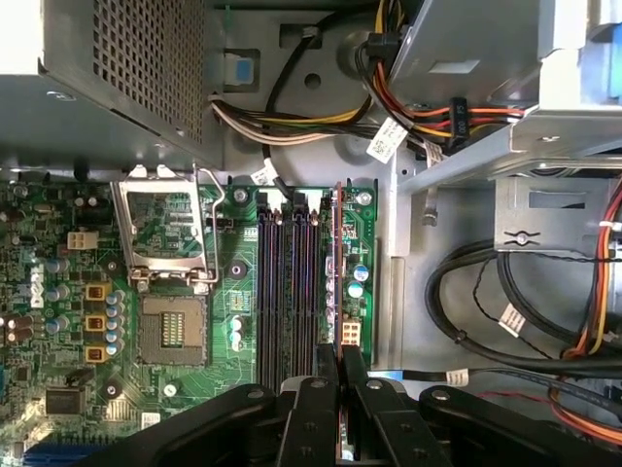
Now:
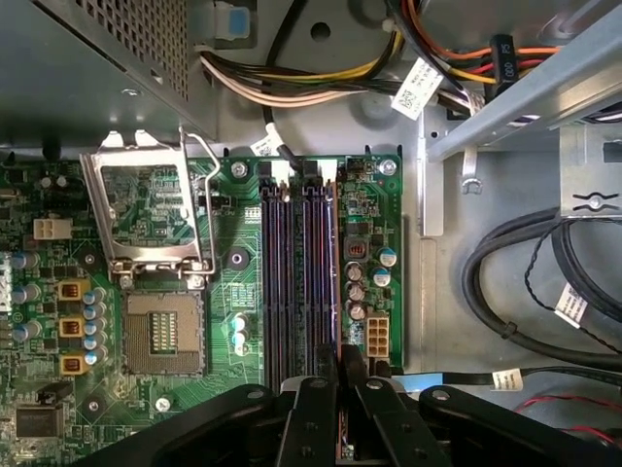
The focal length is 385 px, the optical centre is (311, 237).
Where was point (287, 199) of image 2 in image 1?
[279, 223]
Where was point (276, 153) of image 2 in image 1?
[272, 183]
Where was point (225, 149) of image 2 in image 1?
[229, 176]
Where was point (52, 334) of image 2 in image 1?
[78, 328]
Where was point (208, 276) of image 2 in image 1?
[212, 284]
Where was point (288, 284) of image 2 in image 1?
[278, 293]
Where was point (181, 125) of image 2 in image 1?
[194, 162]
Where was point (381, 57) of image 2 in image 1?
[362, 107]
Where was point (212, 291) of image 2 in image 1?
[214, 296]
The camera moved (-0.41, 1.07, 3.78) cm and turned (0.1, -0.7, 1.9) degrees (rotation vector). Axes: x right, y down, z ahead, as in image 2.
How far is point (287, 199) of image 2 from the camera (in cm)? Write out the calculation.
In image 1: (279, 223)
Lens distortion: small
Without the rotation = (279, 223) rotated by (-0.1, 0.7, -1.9) degrees = (283, 225)
Parallax in y = 225 - 199 = 26 px
Pixels from centre = 225 - 237 = -12 px
Depth = (focal length · move down - pixels from centre · move ahead) / parallax = (385 · 1.07 - (-12) · 3.78) / 26 = (411.95 - (-45.36)) / 26 = 457.31 / 26 = 17.6 cm
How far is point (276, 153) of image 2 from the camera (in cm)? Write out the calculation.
In image 1: (272, 183)
Lens distortion: small
Without the rotation = (272, 183) rotated by (-0.1, 0.7, -1.9) degrees = (275, 185)
Parallax in y = 185 - 153 = 32 px
Pixels from centre = 185 - 237 = -52 px
Depth = (focal length · move down - pixels from centre · move ahead) / parallax = (385 · 1.07 - (-52) · 3.78) / 32 = (411.95 - (-196.56)) / 32 = 608.51 / 32 = 19.0 cm
